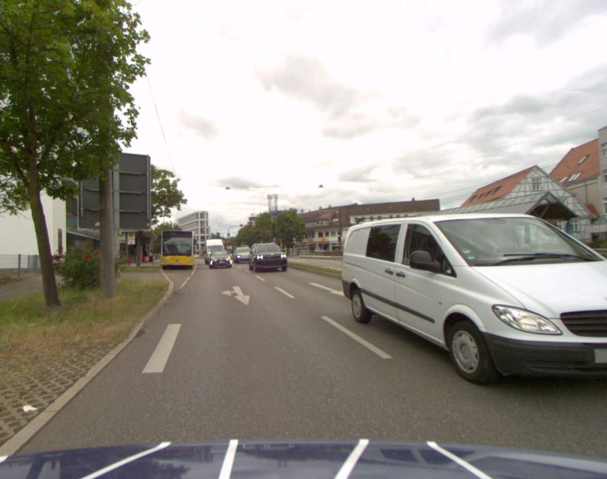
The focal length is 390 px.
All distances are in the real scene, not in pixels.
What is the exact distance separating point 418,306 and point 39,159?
9295 mm

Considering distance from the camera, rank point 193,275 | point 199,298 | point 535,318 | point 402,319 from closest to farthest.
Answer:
point 535,318, point 402,319, point 199,298, point 193,275

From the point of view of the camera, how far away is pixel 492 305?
4.50 m

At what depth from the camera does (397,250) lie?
6.39 m

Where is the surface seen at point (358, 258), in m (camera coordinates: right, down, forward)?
(0.92, 0.36, 7.40)

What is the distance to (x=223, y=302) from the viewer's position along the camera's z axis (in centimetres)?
1113

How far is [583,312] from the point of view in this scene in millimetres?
4474

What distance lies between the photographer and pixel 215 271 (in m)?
25.8

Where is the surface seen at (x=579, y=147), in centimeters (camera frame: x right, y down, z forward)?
(4308, -1472, 7180)

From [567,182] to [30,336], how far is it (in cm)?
7374

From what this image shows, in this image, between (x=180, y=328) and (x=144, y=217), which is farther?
(x=144, y=217)

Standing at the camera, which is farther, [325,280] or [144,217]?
[325,280]

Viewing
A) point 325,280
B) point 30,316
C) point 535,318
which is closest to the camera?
point 535,318

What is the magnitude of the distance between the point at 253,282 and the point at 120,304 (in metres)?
8.38

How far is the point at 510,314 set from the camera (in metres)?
4.39

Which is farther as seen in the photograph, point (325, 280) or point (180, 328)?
point (325, 280)

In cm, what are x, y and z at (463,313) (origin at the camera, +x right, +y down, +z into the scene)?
(165, 80, 452)

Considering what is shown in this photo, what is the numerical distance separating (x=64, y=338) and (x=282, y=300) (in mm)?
6590

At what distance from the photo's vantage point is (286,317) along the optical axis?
895cm

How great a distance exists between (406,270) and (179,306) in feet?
21.6

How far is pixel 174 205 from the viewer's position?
87.0ft

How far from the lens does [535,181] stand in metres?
56.6

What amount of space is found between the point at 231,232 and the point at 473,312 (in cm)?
6649
